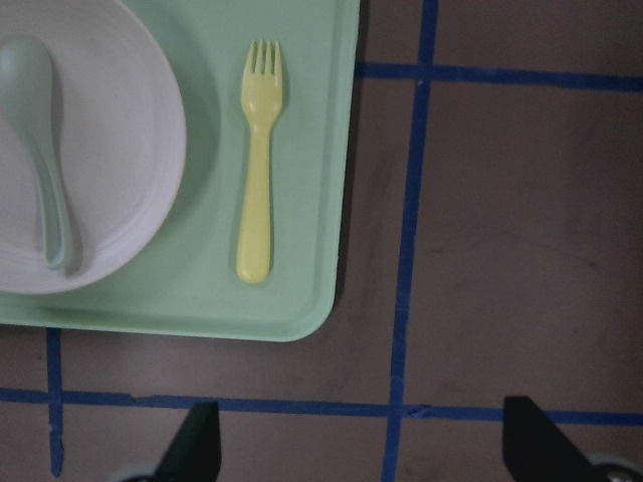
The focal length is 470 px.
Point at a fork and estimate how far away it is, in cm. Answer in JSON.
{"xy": [262, 85], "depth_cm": 29.2}
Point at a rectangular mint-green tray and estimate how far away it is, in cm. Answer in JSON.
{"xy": [179, 288], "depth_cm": 32.0}
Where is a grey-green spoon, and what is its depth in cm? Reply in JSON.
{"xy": [25, 60], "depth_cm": 28.8}
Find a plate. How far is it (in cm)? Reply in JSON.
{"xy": [119, 119], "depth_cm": 29.9}
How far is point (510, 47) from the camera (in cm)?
29.6
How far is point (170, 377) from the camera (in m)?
0.332
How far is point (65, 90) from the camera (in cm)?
29.5
